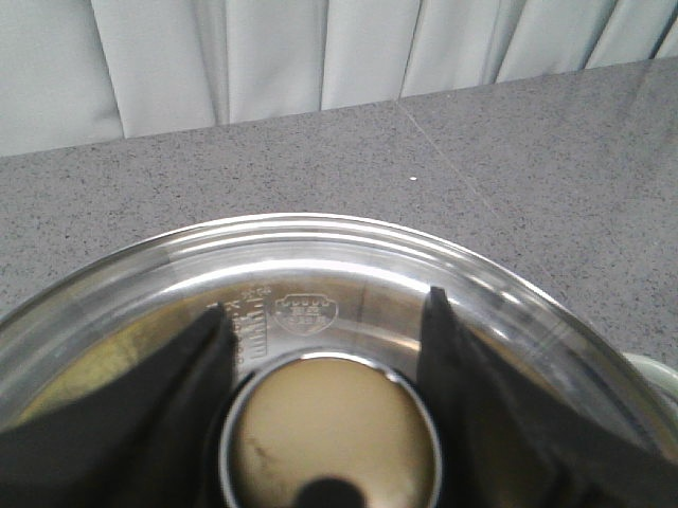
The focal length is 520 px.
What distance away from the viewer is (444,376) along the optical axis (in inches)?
4.22

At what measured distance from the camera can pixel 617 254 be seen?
421 mm

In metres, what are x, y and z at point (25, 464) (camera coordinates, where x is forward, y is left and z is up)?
(0.061, 0.036, -0.027)

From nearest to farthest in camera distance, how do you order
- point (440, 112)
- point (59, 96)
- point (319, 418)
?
1. point (319, 418)
2. point (59, 96)
3. point (440, 112)

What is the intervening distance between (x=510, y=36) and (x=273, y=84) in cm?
27.1

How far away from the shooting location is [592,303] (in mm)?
381

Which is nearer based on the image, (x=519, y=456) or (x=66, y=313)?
(x=519, y=456)

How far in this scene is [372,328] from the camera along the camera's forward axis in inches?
8.08

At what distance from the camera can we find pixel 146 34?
1.330 ft

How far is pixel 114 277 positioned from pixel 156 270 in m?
0.01

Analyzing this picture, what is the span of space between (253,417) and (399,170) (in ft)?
1.28

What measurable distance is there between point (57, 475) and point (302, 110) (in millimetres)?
490

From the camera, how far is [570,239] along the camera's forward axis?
428 millimetres

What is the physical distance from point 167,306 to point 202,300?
1.3 centimetres

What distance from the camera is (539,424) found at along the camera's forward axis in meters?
0.08

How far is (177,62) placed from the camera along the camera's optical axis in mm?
435

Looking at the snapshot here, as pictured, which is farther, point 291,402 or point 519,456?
point 291,402

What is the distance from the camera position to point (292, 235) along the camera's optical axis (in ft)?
0.68

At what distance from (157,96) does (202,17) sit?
3.05 inches

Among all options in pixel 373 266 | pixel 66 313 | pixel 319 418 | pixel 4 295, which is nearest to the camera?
pixel 319 418

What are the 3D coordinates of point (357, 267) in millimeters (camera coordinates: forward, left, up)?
(207, -7, -15)

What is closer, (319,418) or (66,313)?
(319,418)

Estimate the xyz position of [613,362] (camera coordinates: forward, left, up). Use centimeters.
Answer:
(18.1, -9.5, -4.6)
